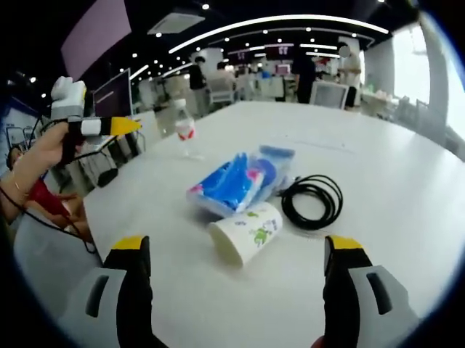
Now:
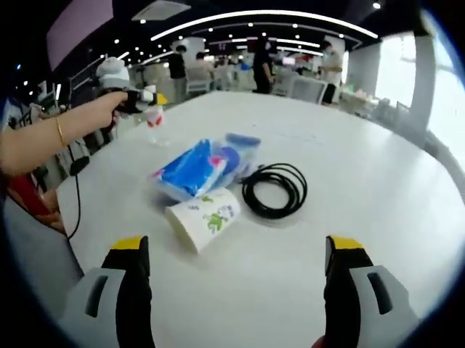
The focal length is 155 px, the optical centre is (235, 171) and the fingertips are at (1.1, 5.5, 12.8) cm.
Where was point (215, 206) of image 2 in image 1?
[260, 221]
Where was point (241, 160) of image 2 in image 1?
[277, 173]
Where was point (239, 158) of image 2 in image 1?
[275, 170]
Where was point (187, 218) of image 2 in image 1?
[234, 234]
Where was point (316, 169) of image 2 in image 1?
[348, 177]
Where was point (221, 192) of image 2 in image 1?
[264, 207]
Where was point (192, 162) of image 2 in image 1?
[232, 176]
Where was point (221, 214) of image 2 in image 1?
[266, 228]
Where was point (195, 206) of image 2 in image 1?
[241, 221]
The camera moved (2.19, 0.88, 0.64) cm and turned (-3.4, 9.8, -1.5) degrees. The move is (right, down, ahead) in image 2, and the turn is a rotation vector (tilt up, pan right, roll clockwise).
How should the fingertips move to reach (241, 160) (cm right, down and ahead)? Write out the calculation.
Same point in image 1: (277, 173)
Lens distortion: small
With the camera's turn undone = (277, 173) rotated by (3.4, -9.8, 1.5) degrees = (250, 165)
Parallax in x = 250 − 241 = 9 px, too small to triangulate
Estimated depth ≈ 32.1 cm
Right of the camera = (x − centre x) × depth / focal length = (241 − 235) × 32.1 / 155 = 1.2 cm
Down from the camera = (y − centre y) × depth / focal length = (160 − 171) × 32.1 / 155 = -2.3 cm
Offset = (right, down, depth) − fingertips = (1.2, -2.3, 32.1) − (1.1, 5.5, 12.8) = (0.1, -7.8, 19.3) cm
Would the fingertips close on that exact spot? no
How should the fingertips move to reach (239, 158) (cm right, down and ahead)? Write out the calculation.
Same point in image 1: (275, 170)
Lens distortion: small
With the camera's turn undone = (275, 170) rotated by (3.4, -9.8, 1.5) degrees = (248, 162)
Parallax in x = 248 − 239 = 9 px, too small to triangulate
Estimated depth ≈ 32.6 cm
Right of the camera = (x − centre x) × depth / focal length = (239 − 235) × 32.6 / 155 = 0.8 cm
Down from the camera = (y − centre y) × depth / focal length = (158 − 171) × 32.6 / 155 = -2.7 cm
Offset = (right, down, depth) − fingertips = (0.8, -2.7, 32.6) − (1.1, 5.5, 12.8) = (-0.3, -8.2, 19.8) cm
Would the fingertips close on that exact spot? no
